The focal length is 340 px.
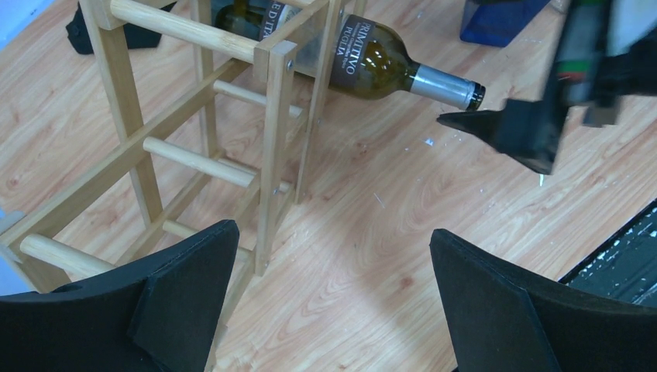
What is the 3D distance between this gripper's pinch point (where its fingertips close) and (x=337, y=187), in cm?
26.8

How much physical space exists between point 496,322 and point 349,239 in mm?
328

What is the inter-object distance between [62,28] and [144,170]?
327mm

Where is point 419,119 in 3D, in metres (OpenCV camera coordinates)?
(0.105, -0.086, 0.412)

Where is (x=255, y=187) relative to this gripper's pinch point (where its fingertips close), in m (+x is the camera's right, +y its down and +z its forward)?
(-0.058, -0.020, 0.098)

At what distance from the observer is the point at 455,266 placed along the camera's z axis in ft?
0.39

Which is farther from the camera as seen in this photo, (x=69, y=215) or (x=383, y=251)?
(x=383, y=251)

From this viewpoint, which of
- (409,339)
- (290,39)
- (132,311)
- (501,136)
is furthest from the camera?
(409,339)

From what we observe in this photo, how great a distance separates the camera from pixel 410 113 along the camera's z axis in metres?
0.41

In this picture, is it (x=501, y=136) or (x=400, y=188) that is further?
(x=400, y=188)

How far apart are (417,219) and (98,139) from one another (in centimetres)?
43.0

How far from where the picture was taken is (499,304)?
86mm

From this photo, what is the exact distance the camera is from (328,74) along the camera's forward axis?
30.4cm

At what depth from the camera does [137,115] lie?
0.26m

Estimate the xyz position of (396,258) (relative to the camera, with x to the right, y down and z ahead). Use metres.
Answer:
(0.076, 0.084, 0.409)

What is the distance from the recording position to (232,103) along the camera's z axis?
42.9cm

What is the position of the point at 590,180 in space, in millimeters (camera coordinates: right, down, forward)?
(306, -10, 395)

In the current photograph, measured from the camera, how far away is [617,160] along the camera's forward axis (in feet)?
1.29

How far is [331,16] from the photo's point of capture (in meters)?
0.25

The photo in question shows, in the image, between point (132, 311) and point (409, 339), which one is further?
point (409, 339)

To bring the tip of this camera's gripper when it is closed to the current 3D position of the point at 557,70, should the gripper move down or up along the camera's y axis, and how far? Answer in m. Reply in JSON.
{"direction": "up", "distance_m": 0.062}

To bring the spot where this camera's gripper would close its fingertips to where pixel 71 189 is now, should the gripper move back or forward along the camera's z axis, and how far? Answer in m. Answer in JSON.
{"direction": "forward", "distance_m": 0.067}

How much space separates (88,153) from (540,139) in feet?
1.69

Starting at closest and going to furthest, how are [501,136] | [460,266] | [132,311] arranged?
[132,311]
[460,266]
[501,136]

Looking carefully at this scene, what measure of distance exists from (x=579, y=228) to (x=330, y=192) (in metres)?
0.30

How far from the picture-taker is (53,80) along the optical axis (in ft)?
1.46
